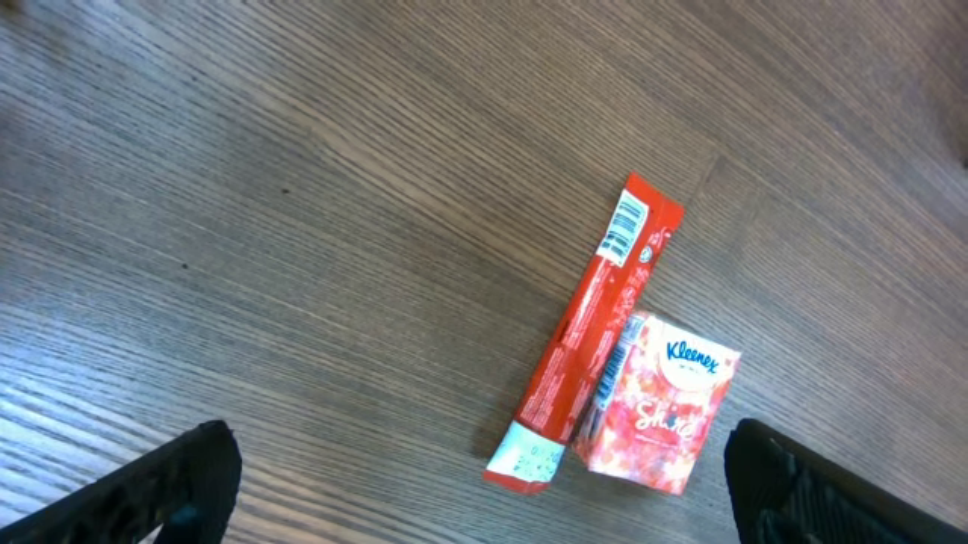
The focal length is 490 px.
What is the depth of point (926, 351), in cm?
30.3
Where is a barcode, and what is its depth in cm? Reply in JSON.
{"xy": [620, 233], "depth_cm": 22.3}
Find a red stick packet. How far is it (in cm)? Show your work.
Position in the image: (593, 336)
Endpoints: (512, 489), (658, 190)
Apparent size = sqrt((658 - 512)^2 + (489 - 190)^2) = 333 px
Real size ≈ 15.4 cm
Distance from the camera = focal length * real size / apparent size = 490 * 15.4 / 333 = 22.7 cm
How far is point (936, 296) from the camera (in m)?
0.298
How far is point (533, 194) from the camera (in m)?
0.216
